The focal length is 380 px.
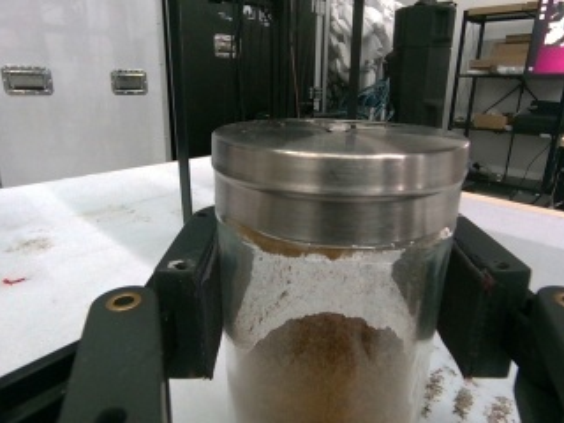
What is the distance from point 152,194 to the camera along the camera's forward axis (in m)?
0.38

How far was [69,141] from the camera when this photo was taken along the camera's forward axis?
159.4 cm

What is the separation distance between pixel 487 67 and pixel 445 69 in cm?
65.0

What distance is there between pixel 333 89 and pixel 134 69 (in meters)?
1.36

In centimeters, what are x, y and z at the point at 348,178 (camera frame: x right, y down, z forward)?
(0.9, -0.4, 5.2)

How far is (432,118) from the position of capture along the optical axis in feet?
7.51

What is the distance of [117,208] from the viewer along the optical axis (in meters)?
0.34

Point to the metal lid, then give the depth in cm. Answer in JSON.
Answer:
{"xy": [341, 159], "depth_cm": 5.1}

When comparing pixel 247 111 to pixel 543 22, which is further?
pixel 247 111

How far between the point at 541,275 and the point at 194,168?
390mm

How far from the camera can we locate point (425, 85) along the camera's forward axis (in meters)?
2.19

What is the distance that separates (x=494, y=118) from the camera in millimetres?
2616

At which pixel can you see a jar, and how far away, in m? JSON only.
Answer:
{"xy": [337, 265], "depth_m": 0.056}

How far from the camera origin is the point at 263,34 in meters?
2.05

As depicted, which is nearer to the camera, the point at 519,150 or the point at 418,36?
the point at 418,36

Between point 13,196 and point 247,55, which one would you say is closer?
point 13,196

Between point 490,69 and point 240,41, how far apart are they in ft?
5.84

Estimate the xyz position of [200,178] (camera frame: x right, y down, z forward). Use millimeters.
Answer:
(-94, -38, 445)

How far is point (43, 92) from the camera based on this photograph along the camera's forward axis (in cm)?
149.1
